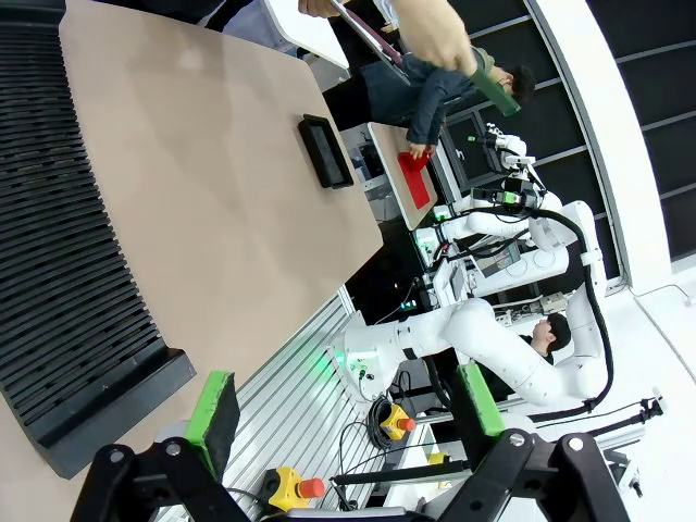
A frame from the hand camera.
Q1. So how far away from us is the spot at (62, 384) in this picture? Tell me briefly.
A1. Roughly 25.5 cm.

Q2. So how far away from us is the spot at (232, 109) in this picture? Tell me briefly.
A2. Roughly 65.0 cm.

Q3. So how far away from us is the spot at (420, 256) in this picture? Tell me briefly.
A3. Roughly 205.4 cm.

